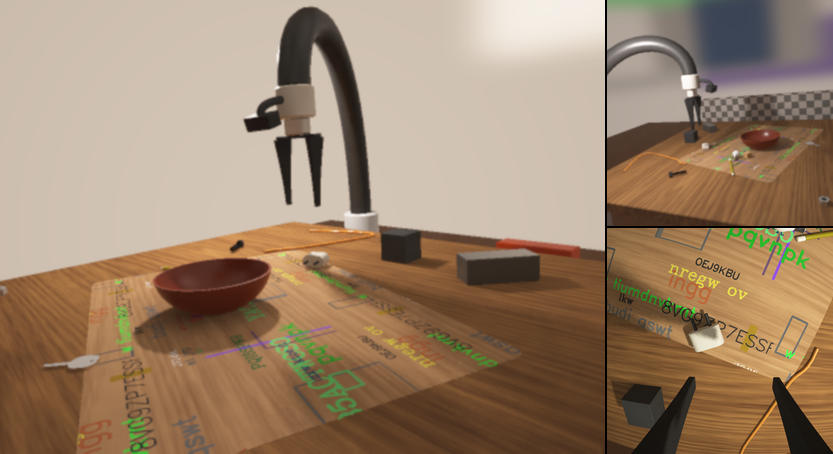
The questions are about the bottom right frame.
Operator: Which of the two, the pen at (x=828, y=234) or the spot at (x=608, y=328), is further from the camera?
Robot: spot at (x=608, y=328)
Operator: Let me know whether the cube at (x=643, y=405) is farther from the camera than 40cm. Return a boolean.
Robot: False
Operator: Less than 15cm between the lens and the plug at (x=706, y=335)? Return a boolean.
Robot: False
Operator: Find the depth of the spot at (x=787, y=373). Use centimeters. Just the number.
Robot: 25.0
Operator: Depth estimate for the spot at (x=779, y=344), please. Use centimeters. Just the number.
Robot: 23.8
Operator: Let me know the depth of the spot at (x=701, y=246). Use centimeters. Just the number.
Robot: 20.9
